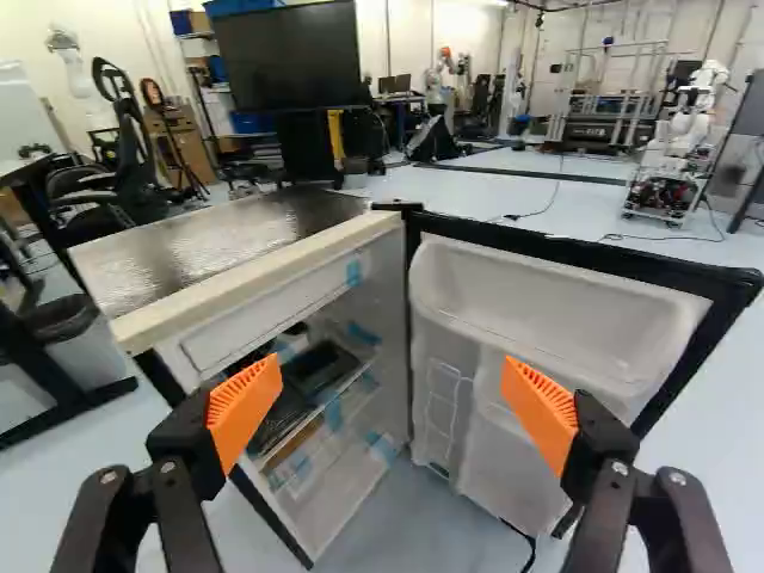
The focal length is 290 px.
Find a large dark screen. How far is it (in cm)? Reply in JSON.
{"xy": [290, 61], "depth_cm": 327.3}
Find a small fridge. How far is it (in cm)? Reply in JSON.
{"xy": [226, 245], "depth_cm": 43.2}
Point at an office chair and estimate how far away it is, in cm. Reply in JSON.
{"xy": [102, 185], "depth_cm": 128.8}
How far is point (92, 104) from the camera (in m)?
2.283
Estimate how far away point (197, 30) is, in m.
3.383
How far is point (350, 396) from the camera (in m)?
0.792
